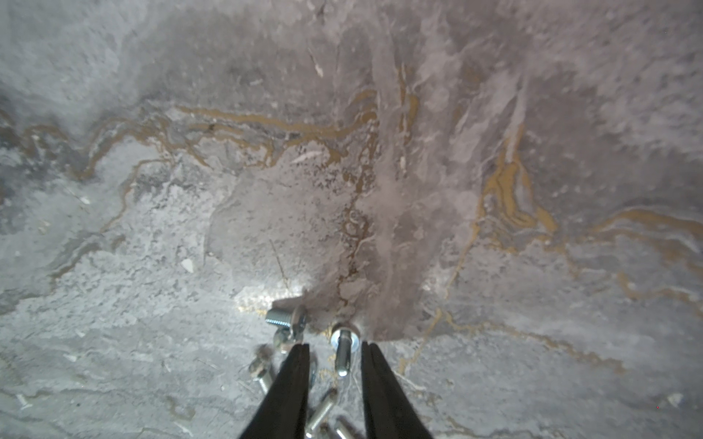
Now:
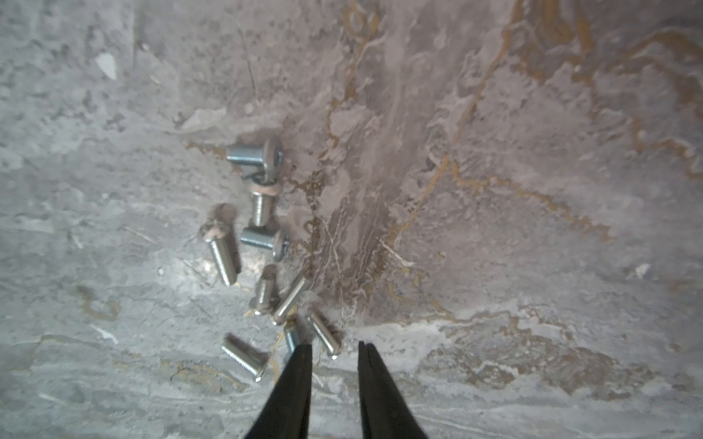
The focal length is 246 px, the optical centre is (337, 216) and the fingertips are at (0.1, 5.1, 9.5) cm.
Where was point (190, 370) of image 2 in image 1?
out of view
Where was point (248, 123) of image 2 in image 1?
[280, 293]
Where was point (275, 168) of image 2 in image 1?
[300, 324]
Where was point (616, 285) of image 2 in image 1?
[648, 412]
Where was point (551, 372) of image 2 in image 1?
out of view
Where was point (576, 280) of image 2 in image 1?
[598, 406]
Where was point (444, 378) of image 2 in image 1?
out of view
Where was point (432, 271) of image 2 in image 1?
[443, 394]
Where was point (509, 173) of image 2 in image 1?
[502, 319]
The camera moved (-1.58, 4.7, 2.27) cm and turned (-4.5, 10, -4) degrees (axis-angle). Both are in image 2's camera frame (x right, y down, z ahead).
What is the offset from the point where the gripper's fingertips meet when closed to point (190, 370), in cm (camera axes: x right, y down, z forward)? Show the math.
Match in image 1: out of view, so can't triangulate
Depth by eye ≈ 11.5 cm
Right of the camera ≈ -6.9 cm
Down from the camera ≈ 6.8 cm
From the fingertips = (right, down, depth) - fingertips = (-6.9, 6.8, 11.5) - (0.1, 5.1, 9.5) = (-7.0, 1.7, 2.0) cm
Between the fingers? no
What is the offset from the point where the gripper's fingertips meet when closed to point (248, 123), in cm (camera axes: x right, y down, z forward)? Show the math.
Match in image 1: (280, 293)
Lens distortion: small
With the camera's turn undone = (280, 293) rotated by (4.5, -10, 4) degrees = (229, 270)
Disparity in y = 270 - 123 = 147 px
Pixels from centre = 270 - 216 = 54 px
Depth = (focal length × move down - pixels from centre × move ahead) / disparity = (246 × 4.7 - 54 × 2.27) / 147 = (1156.2 - 122.58) / 147 = 1033.62 / 147 = 7.0 cm
Right of the camera ≈ -2.6 cm
Down from the camera ≈ -2.5 cm
From the fingertips = (right, down, depth) - fingertips = (-2.6, -2.5, 7.0) - (0.1, 5.1, 9.5) = (-2.7, -7.6, -2.5) cm
Between the fingers? no
